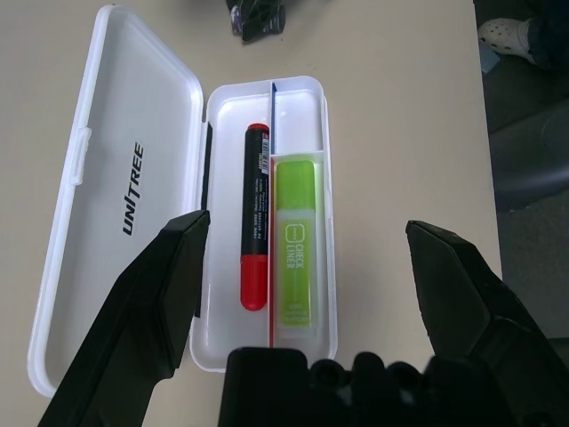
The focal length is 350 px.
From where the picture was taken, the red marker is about 23.0 centimetres away.
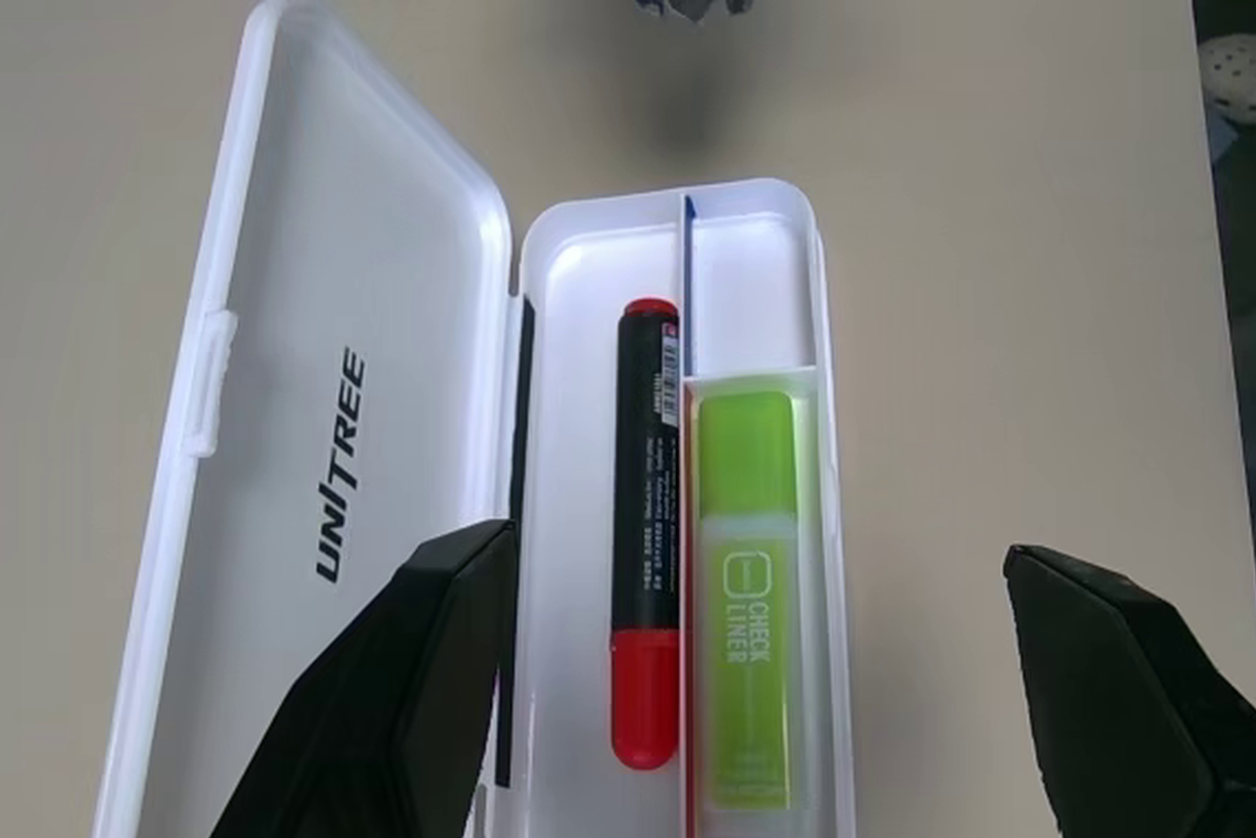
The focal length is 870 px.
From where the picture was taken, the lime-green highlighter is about 21.4 centimetres away.
